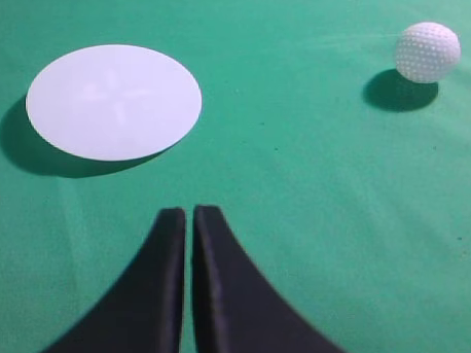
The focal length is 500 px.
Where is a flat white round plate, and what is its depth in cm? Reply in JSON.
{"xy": [113, 102], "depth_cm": 34.3}
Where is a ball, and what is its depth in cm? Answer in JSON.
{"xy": [426, 50], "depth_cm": 31.9}
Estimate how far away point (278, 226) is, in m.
0.265
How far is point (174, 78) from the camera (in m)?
0.362
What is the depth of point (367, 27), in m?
0.401
